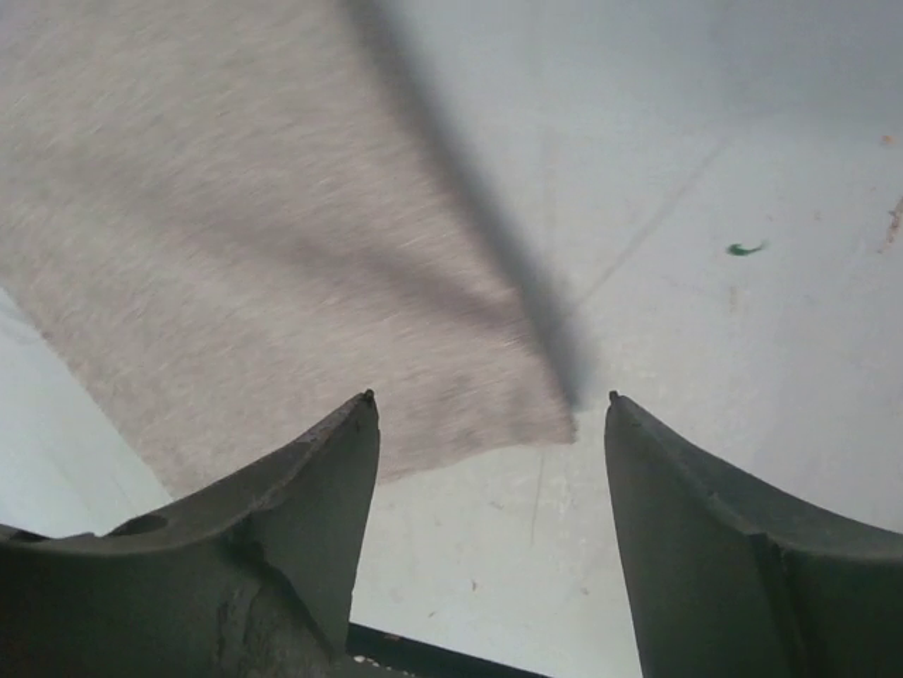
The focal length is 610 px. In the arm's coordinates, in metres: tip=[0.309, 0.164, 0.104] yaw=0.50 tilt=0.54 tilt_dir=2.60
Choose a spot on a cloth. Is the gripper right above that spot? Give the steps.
Cloth: pixel (160, 151)
Spot straight below the gripper: (564, 281)
Offset right in the image ≈ -0.176 m
Offset up in the image ≈ 0.044 m
Image right, in the arm's axes = (cos(yaw), sin(yaw)) = (cos(0.50), sin(0.50)) = (0.878, 0.479)
Image up, in the arm's axes = (-sin(yaw), cos(yaw)) = (-0.479, 0.878)
Move = offset right × image right + offset up × image up = -0.176 × (0.878, 0.479) + 0.044 × (-0.479, 0.878) = (-0.176, -0.046) m
Goal = tip + move = (0.309, 0.164) + (-0.176, -0.046) = (0.133, 0.118) m
Length of the move = √((-0.176)² + (-0.046)²) = 0.182 m
Lined up (within 0.02 m)? 0.182 ≥ 0.02, so no
